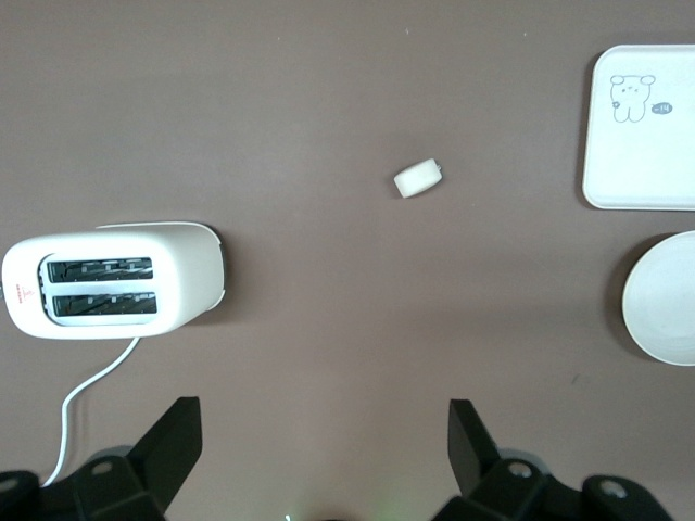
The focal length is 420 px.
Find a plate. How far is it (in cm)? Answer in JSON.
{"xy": [659, 287], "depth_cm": 62.1}
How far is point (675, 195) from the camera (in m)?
0.60
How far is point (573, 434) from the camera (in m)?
0.66
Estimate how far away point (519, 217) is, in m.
0.62
